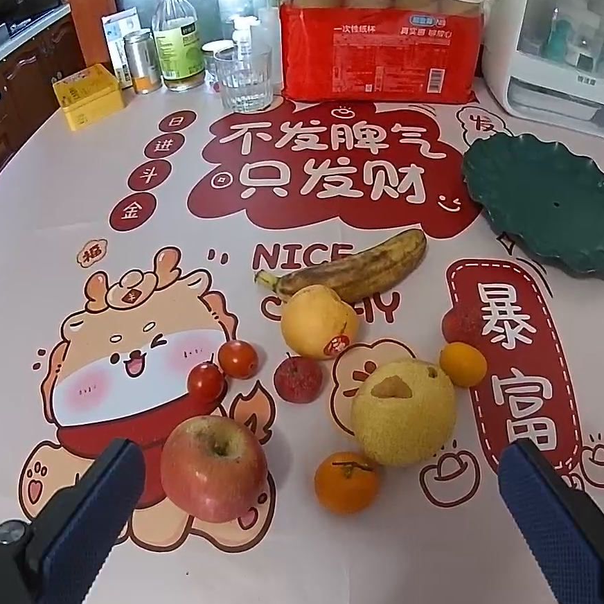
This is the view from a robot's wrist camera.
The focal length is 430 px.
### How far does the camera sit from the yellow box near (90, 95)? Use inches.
about 21.1 inches

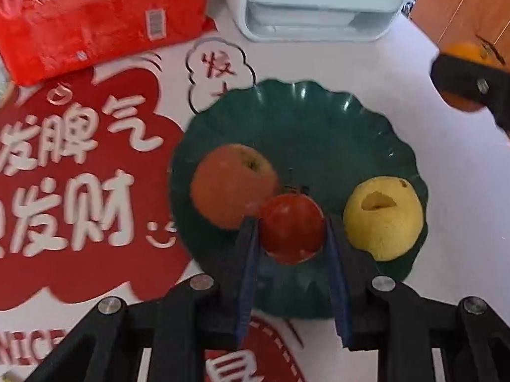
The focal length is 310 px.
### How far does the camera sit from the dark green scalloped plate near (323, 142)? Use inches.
about 12.3 inches

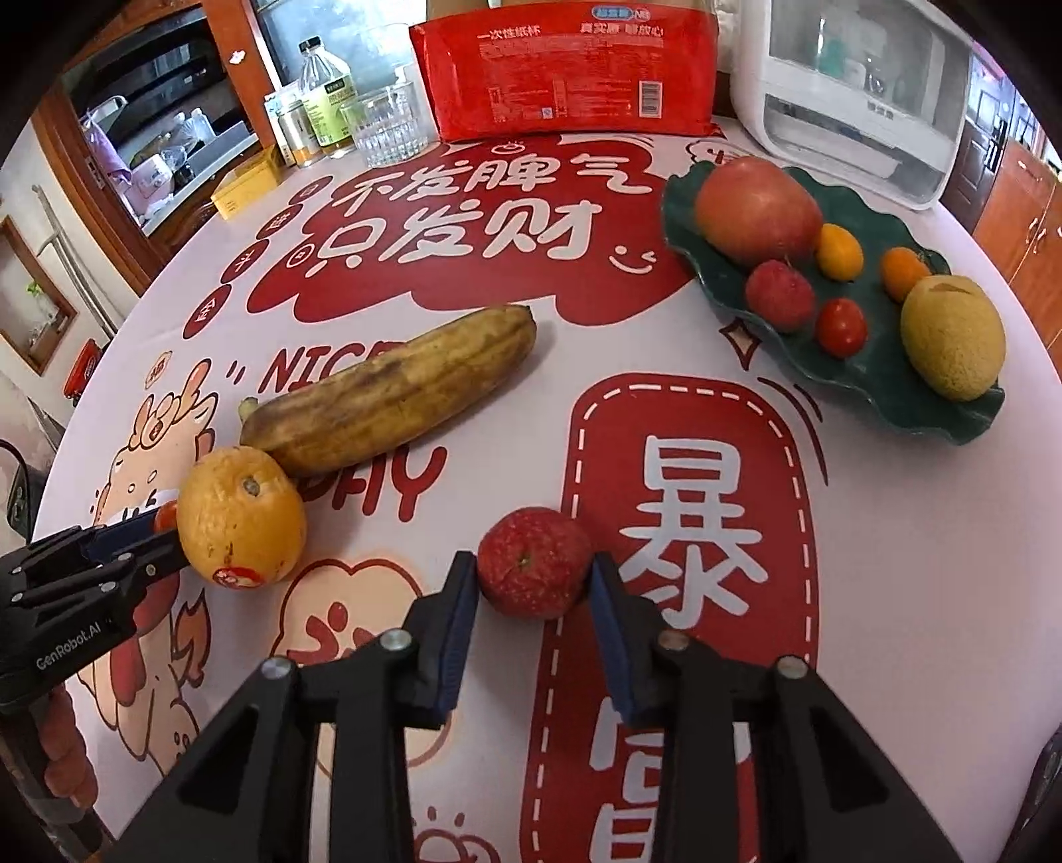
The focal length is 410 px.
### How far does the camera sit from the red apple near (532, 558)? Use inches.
about 4.2 inches

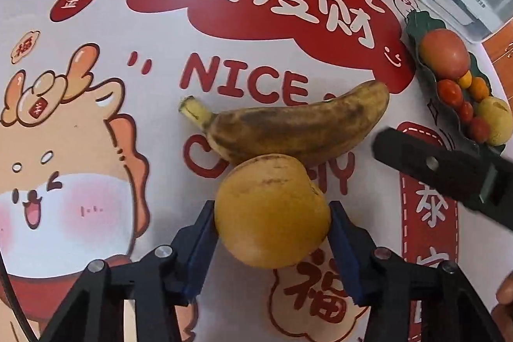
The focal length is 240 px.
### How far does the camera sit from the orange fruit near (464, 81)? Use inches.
about 9.0 inches

